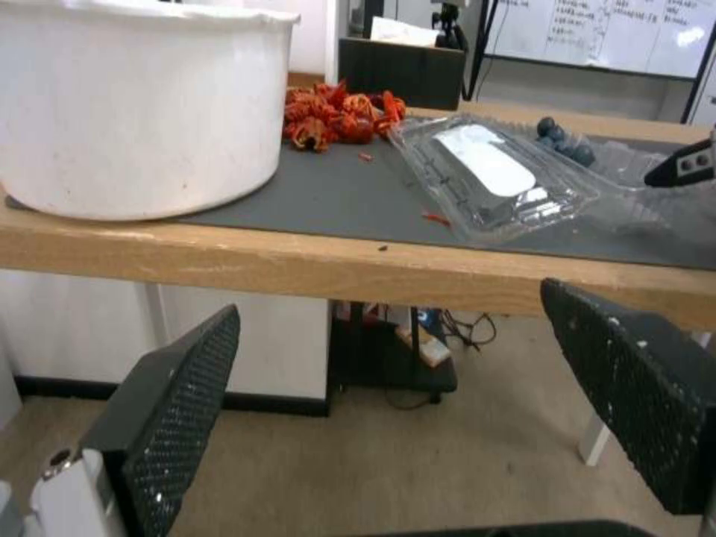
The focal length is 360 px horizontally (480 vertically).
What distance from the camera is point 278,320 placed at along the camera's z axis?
1.03 meters

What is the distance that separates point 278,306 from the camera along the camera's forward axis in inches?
40.03

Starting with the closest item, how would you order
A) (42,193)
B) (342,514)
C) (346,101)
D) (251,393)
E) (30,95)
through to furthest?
1. (30,95)
2. (42,193)
3. (346,101)
4. (342,514)
5. (251,393)

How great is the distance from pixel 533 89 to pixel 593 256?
9.925ft

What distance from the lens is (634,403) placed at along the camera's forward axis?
0.256 feet

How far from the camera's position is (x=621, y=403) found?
0.270ft

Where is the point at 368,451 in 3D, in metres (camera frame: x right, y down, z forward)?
(0.031, 0.402, 1.072)

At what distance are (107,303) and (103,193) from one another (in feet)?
3.26

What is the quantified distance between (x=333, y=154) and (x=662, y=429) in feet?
1.08

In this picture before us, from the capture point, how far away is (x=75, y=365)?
43.25 inches

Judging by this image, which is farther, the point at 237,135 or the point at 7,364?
the point at 7,364

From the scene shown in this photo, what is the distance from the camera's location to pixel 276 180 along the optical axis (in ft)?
0.97

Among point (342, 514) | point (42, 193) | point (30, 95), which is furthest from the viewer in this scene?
point (342, 514)

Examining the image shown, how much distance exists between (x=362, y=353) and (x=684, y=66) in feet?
9.53

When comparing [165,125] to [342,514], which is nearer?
[165,125]

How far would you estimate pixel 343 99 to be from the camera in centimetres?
48.7

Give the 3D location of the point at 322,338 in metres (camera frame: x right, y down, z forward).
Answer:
(-0.101, 0.148, 1.052)

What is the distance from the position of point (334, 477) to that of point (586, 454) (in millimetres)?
772

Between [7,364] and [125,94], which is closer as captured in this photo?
[125,94]

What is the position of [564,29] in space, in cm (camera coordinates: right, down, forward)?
(138.1, -120.6, 239.1)

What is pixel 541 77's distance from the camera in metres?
2.77

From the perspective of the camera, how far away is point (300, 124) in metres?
0.40

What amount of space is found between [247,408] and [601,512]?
3.442ft
